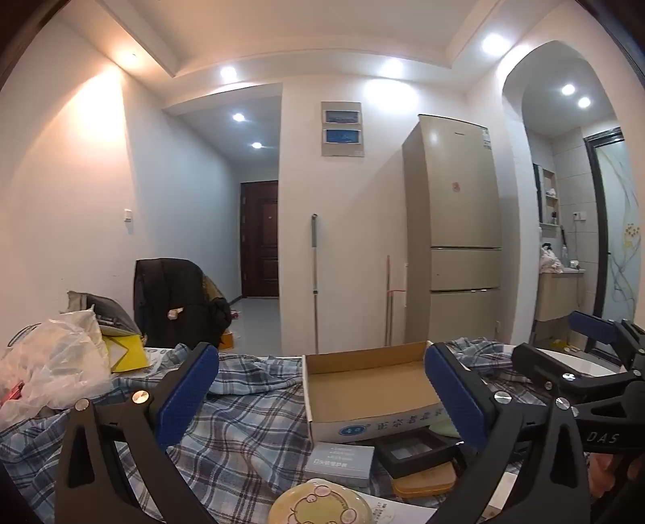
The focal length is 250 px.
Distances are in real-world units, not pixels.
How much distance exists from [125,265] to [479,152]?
2.683 metres

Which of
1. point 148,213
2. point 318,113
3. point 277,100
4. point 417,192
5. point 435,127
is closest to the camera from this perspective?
point 435,127

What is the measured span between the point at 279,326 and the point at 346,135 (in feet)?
7.246

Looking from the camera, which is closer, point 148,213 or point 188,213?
point 148,213

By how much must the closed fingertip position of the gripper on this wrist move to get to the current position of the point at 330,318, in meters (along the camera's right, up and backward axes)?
(0.064, -0.309, -1.680)

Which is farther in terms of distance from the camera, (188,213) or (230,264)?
(230,264)

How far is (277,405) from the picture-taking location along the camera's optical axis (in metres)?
0.324

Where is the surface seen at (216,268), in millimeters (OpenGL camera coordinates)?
(-1567, 58, -3454)

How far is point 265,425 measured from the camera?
27.8cm

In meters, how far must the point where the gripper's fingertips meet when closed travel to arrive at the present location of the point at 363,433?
0.189

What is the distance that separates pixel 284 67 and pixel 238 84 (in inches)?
18.15

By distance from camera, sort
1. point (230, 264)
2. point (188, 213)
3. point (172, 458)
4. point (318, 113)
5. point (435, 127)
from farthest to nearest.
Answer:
point (230, 264), point (188, 213), point (318, 113), point (435, 127), point (172, 458)

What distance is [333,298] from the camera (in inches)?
70.88

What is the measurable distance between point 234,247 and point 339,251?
116.09 inches

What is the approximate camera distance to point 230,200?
3.955 meters

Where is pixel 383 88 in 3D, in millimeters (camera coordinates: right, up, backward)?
(528, 1565, -1643)

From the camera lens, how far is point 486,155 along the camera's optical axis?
1193 mm

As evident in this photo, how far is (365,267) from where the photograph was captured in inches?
69.98

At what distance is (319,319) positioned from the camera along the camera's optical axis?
1814 millimetres

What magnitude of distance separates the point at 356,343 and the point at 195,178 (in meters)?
2.676

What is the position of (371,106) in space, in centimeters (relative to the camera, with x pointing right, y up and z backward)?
(40.6, 135.1, -166.7)

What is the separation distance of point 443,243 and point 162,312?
170.0 centimetres

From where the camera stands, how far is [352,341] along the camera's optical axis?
5.967 feet

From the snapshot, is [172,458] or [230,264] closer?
[172,458]

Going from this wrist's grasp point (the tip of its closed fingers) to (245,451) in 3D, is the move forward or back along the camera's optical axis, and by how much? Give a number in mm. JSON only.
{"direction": "forward", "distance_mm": 72}

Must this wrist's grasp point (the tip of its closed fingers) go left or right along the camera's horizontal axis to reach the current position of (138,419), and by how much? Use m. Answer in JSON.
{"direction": "left", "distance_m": 0.055}

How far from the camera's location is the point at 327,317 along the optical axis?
181.1 centimetres
